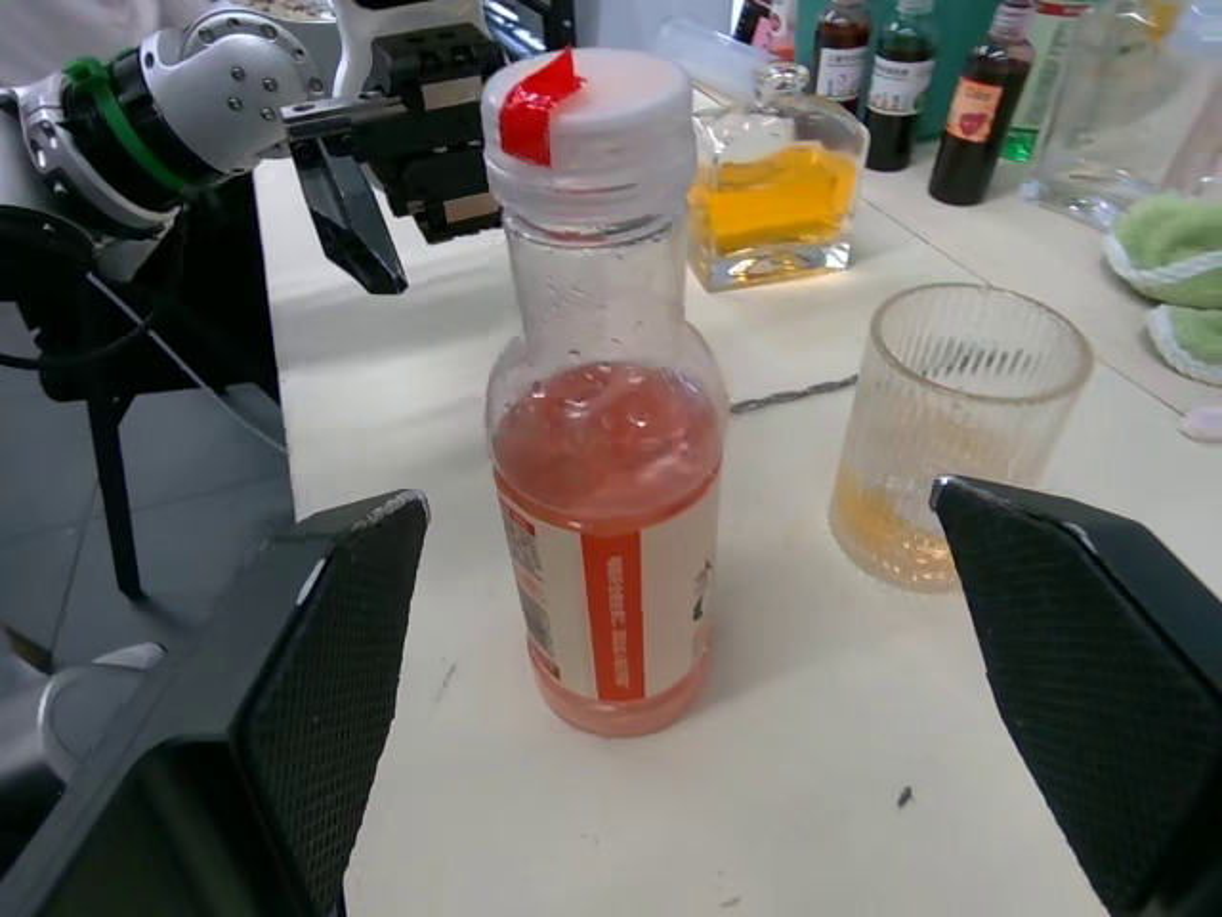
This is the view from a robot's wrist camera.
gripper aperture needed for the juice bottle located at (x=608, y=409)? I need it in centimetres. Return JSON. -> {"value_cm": 5.6}
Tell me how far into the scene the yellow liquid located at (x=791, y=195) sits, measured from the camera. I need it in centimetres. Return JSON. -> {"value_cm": 41.7}
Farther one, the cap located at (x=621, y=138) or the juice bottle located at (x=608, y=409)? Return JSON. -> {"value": "juice bottle"}
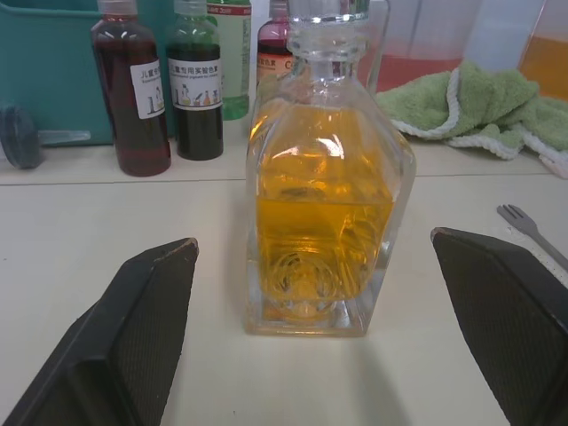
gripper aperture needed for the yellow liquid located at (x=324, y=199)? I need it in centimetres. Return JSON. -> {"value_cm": 4.5}
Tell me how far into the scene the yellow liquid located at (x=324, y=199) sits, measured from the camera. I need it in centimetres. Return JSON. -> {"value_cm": 11.4}
